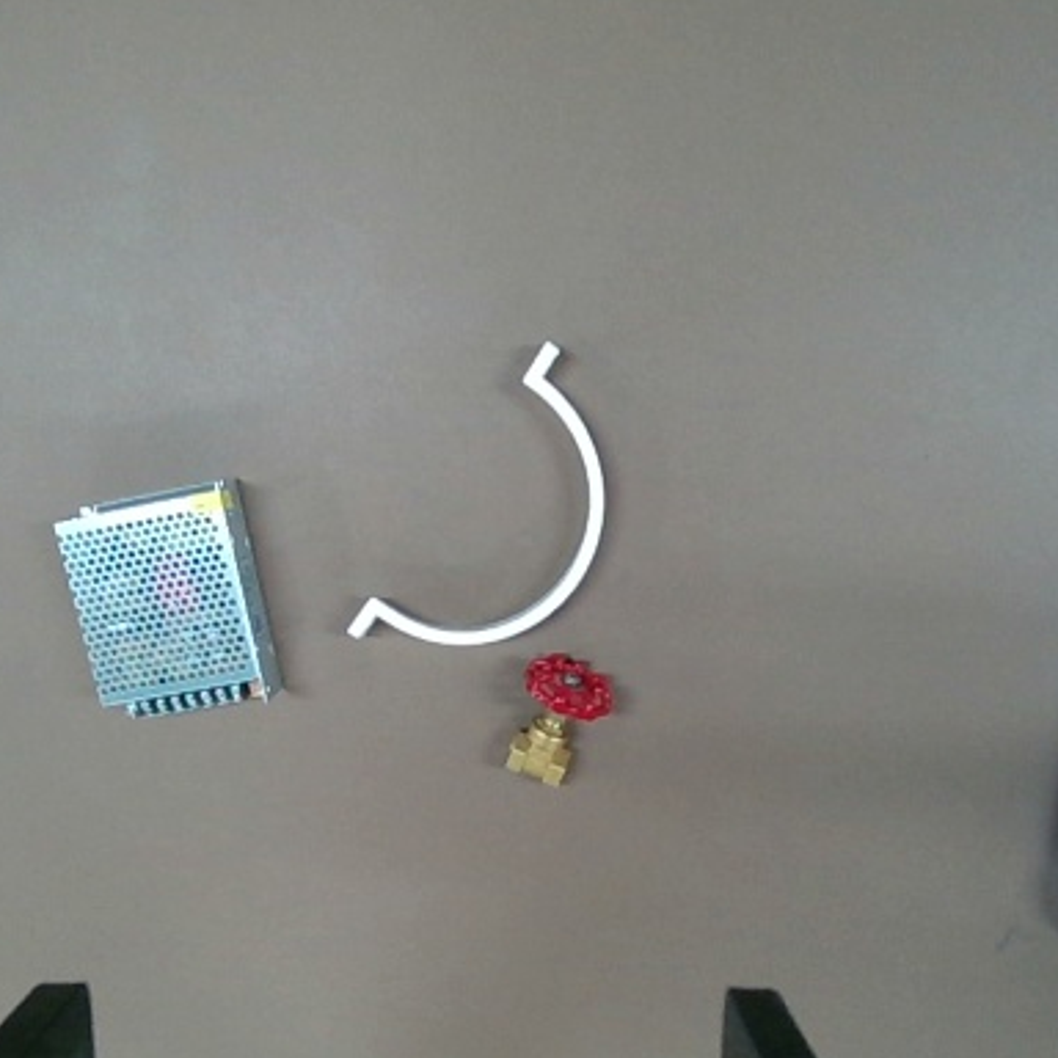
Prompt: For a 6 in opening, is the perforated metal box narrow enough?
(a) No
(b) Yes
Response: b

